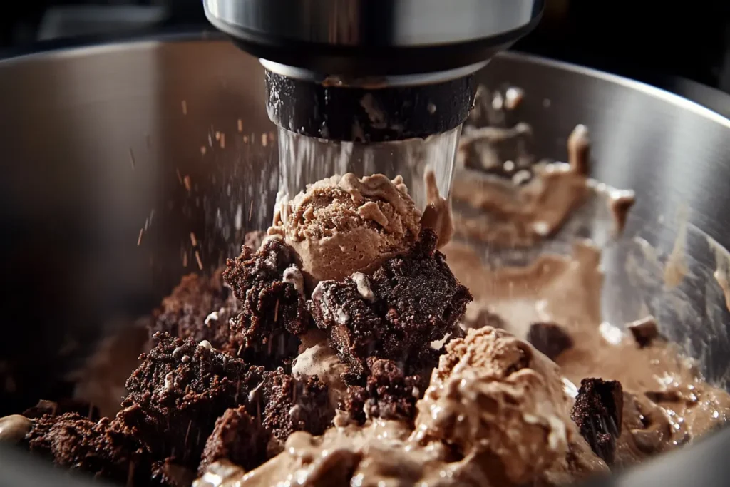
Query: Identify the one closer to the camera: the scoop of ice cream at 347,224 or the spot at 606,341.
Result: scoop of ice cream at 347,224
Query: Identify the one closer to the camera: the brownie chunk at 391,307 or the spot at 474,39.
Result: spot at 474,39
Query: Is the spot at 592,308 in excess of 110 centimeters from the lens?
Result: Nope
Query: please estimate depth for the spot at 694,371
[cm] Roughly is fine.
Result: 42
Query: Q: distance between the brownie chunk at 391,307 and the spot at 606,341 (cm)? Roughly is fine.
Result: 13
